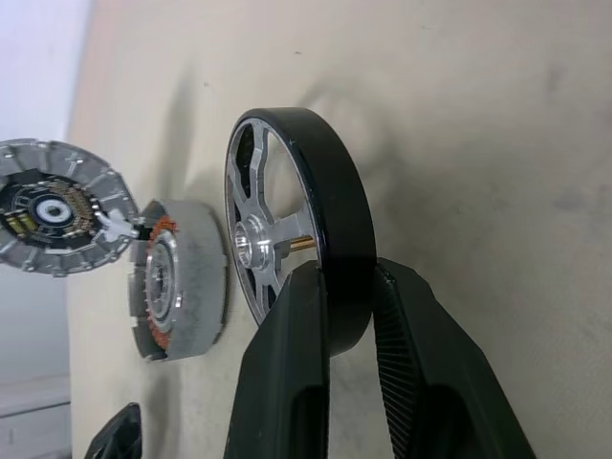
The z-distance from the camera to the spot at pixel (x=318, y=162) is 9 centimetres.
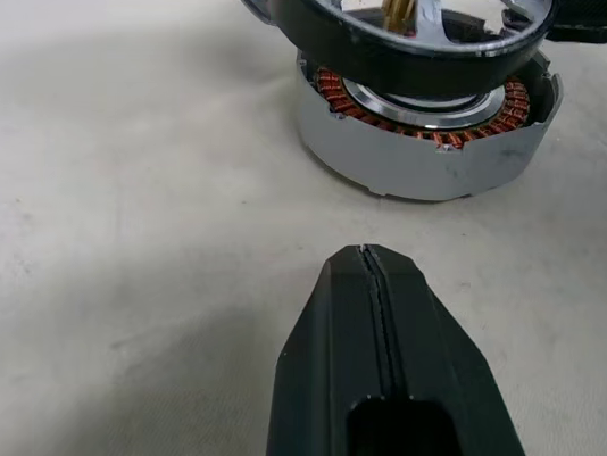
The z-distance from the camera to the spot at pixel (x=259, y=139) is 17 centimetres.
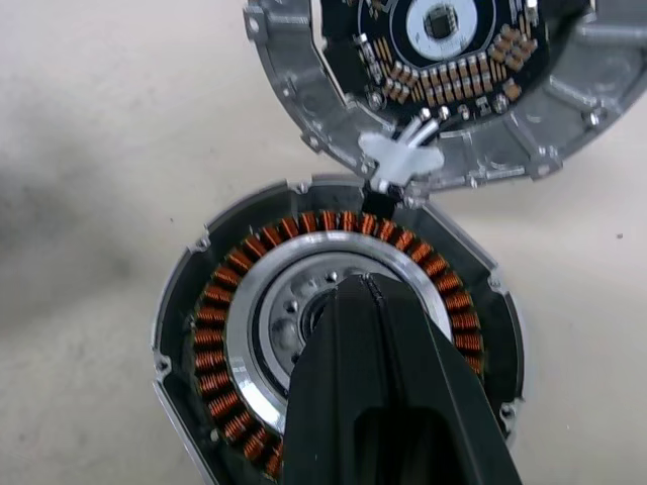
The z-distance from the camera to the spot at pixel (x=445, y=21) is 10 centimetres.
